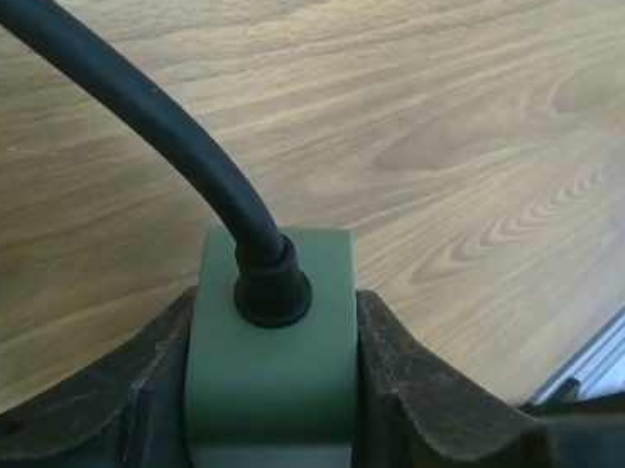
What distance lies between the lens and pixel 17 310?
0.528 ft

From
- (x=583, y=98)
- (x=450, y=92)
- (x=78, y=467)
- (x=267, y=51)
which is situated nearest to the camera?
(x=78, y=467)

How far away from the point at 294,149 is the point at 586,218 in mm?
340

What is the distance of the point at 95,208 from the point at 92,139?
1.8 cm

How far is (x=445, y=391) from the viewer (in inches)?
3.45

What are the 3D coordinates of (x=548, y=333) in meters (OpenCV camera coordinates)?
(0.183, 0.077, 0.513)

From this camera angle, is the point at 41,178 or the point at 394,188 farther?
the point at 394,188

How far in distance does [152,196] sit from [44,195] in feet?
0.103

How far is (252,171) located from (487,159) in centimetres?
16.1

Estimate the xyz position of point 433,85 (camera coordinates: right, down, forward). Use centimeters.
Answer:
(4.9, -6.0, 26.6)

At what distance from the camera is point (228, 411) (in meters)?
0.106

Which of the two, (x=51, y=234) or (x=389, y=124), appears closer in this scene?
(x=51, y=234)

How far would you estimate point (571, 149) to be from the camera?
412 mm

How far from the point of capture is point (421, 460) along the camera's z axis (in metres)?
0.058

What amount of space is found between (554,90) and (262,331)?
0.986 ft

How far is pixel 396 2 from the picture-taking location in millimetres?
230

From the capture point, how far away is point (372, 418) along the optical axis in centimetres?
9.7

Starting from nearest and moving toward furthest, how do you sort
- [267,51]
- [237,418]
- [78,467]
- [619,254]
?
1. [78,467]
2. [237,418]
3. [267,51]
4. [619,254]

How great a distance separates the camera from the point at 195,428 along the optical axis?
4.21 inches

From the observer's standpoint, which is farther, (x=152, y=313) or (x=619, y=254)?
(x=619, y=254)

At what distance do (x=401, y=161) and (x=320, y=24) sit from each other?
80 mm

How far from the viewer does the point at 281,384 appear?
10.7 cm

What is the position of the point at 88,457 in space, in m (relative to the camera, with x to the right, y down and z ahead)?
(-0.022, 0.022, 0.064)
